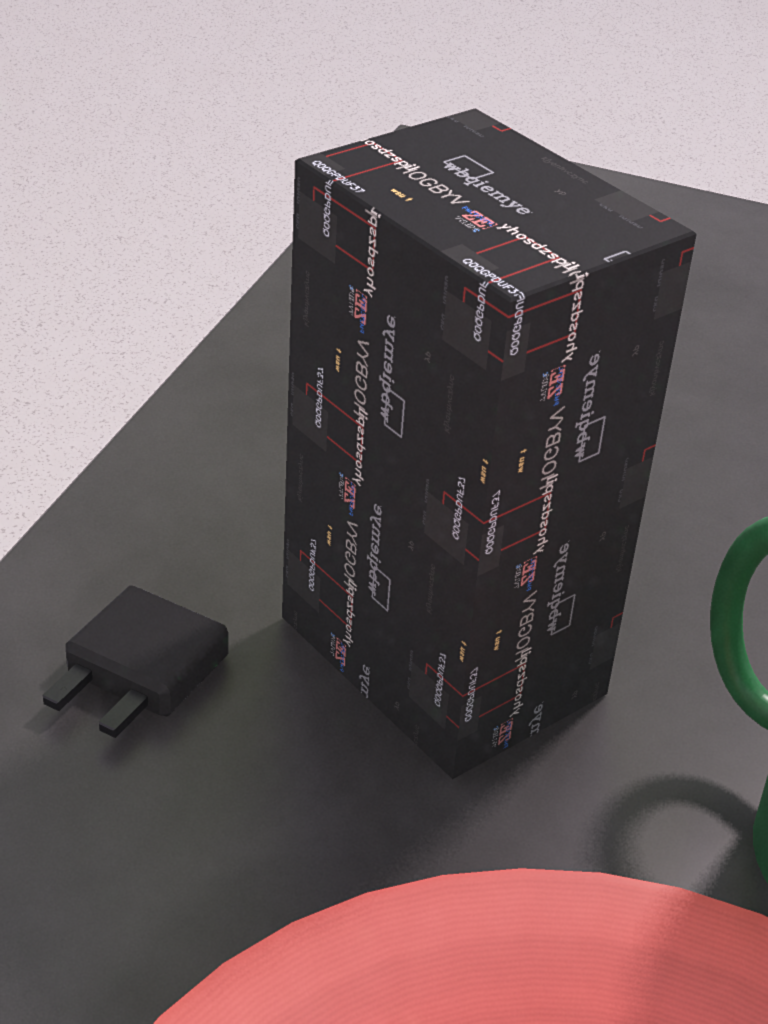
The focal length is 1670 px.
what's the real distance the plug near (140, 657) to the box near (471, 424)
15.3 cm.

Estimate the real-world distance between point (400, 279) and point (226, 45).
272.4 cm.

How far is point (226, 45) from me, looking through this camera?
304.3 cm.

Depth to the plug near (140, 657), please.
53.8 cm.

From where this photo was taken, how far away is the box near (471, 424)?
44.9 cm.

